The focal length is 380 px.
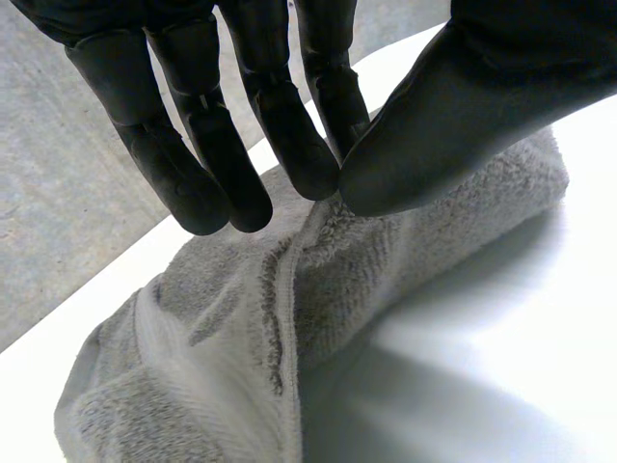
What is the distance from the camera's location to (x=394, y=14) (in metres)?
0.99

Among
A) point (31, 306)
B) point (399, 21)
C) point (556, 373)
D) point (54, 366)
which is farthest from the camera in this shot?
point (399, 21)

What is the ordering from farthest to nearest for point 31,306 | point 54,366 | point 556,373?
1. point 31,306
2. point 54,366
3. point 556,373

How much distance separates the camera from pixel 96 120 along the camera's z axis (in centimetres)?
58.7

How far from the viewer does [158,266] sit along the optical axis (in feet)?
1.62

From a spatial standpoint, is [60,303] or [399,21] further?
[399,21]

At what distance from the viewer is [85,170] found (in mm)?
582

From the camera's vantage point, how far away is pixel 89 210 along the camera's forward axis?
588 millimetres

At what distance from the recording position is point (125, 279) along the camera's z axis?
1.698ft

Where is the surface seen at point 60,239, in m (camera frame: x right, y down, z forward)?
(-0.377, 0.008, 0.567)

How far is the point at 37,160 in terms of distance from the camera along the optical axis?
1.784 ft

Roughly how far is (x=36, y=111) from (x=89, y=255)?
0.22 meters

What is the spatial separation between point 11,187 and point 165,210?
0.21 metres

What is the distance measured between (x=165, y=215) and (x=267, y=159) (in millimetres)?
208

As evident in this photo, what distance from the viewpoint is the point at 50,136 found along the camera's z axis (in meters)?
0.55

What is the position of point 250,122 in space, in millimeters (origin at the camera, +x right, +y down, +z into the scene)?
(-118, -222, 752)

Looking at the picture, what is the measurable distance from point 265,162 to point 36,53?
35.7 cm

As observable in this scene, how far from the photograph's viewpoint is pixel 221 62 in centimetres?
70.6

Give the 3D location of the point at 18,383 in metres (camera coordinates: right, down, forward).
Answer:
(-0.336, 0.172, 0.434)

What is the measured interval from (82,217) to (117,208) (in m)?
0.05

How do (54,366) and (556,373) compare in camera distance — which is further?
(54,366)

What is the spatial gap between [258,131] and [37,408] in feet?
1.88

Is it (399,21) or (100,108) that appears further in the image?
(399,21)
